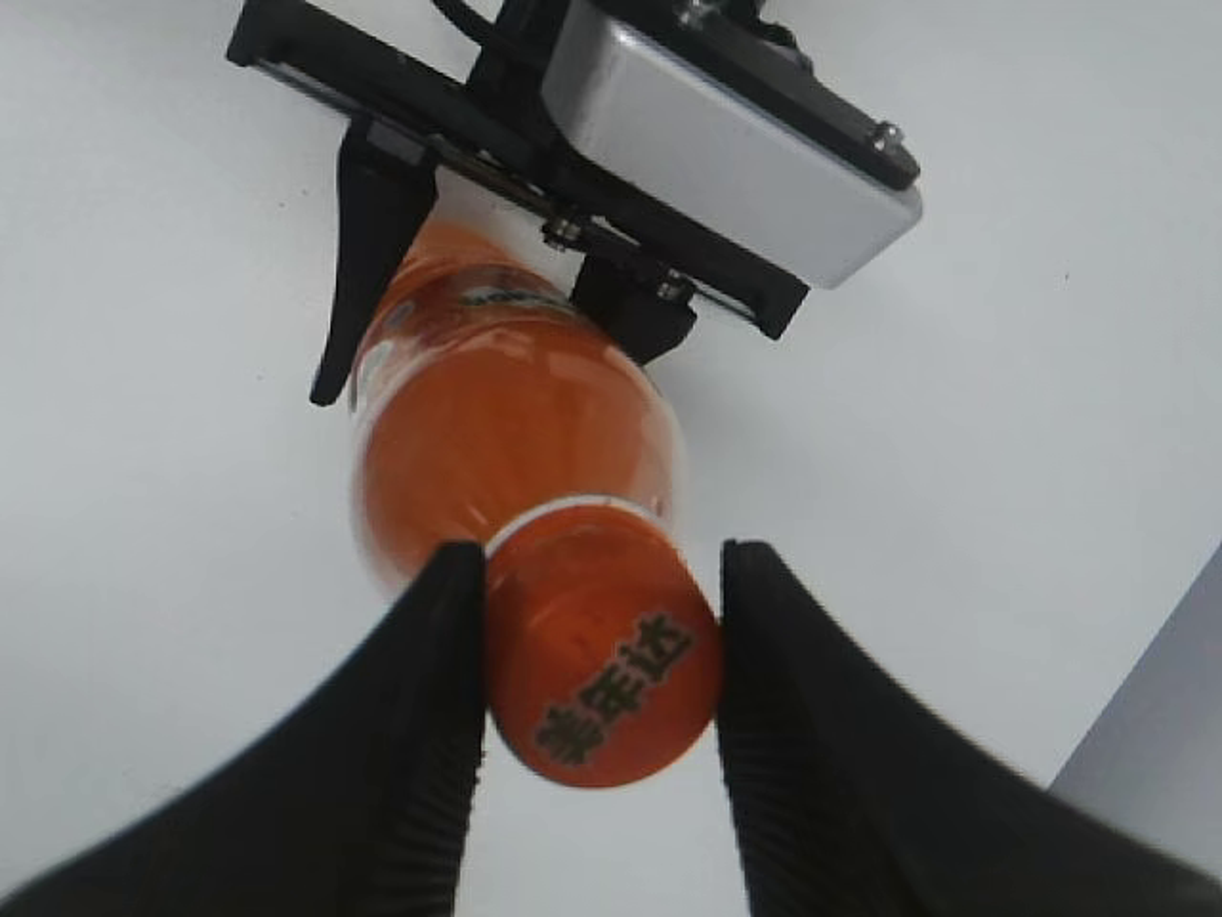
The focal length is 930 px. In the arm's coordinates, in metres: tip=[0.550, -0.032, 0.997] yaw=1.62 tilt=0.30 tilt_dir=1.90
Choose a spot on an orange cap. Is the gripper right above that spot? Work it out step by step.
Orange cap: pixel (602, 669)
Going straight down, the gripper lands at: (606, 619)
Offset right in the image ≈ -0.004 m
Offset up in the image ≈ 0.001 m
Image right, in the arm's axes = (cos(yaw), sin(yaw)) = (cos(1.62), sin(1.62)) = (-0.049, 0.999)
Image up, in the arm's axes = (-sin(yaw), cos(yaw)) = (-0.999, -0.049)
Move = offset right × image right + offset up × image up = -0.004 × (-0.049, 0.999) + 0.001 × (-0.999, -0.049) = (-0.001, -0.004) m
New position = tip + move = (0.550, -0.032) + (-0.001, -0.004) = (0.549, -0.036) m
Length of the move = √((-0.001)² + (-0.004)²) = 0.004 m
Lined up (within 0.02 m)? 0.004 < 0.02, so yes
